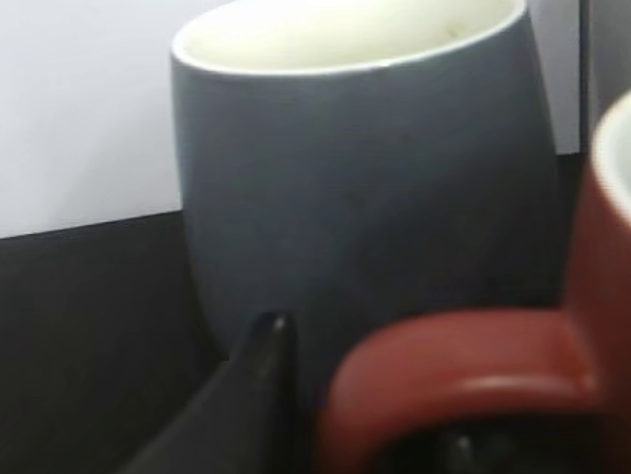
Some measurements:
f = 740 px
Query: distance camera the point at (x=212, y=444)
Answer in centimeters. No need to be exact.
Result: 8 centimeters.
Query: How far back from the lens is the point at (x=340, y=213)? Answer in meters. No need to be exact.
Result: Approximately 0.13 meters.
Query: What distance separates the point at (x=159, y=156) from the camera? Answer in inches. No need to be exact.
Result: I'd say 11 inches.
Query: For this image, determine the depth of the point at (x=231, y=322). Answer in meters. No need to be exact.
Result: Somewhere near 0.15 meters.
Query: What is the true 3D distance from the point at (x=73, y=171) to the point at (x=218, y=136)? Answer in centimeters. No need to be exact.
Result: I get 15 centimeters.
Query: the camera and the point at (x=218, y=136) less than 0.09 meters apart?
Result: No
